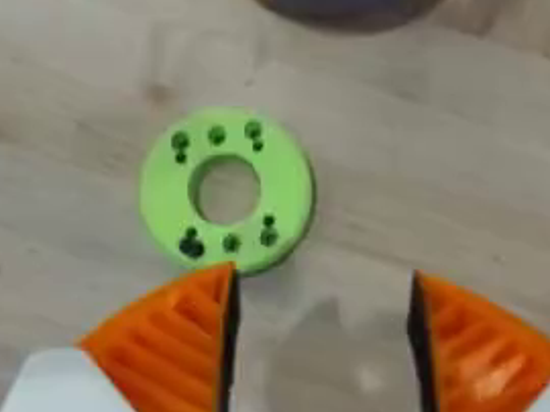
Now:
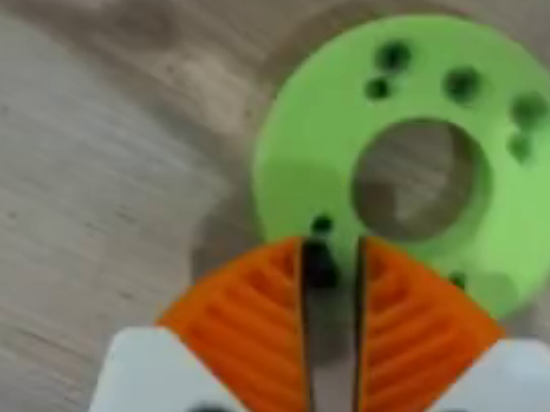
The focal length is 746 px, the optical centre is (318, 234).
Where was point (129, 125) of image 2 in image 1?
[90, 197]
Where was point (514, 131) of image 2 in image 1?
[260, 148]
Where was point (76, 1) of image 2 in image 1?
[60, 140]
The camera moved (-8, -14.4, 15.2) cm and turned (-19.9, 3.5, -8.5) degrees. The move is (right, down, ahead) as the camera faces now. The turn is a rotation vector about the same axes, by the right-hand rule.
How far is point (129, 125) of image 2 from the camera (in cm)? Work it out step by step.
In image 1: (90, 197)
Lens distortion: small
With the camera's turn undone = (90, 197) rotated by (19.9, -3.5, 8.5) degrees = (45, -124)
Disparity in y = -124 - 125 = -249 px
Pixels from centre = -124 - 234 = -358 px
Depth = (focal length × move down - pixels from centre × move ahead) / disparity = (746 × (-14.4) - (-358) × 15.2) / (-249) = (-10742.4 - (-5441.6)) / (-249) = -5300.8 / (-249) = 21.3 cm
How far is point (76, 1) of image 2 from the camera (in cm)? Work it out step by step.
In image 1: (60, 140)
Lens distortion: small
With the camera's turn undone = (60, 140) rotated by (19.9, -3.5, 8.5) degrees = (12, -202)
Disparity in y = -202 - 1 = -203 px
Pixels from centre = -202 - 234 = -436 px
Depth = (focal length × move down - pixels from centre × move ahead) / disparity = (746 × (-14.4) - (-436) × 15.2) / (-203) = (-10742.4 - (-6627.2)) / (-203) = -4115.2 / (-203) = 20.3 cm
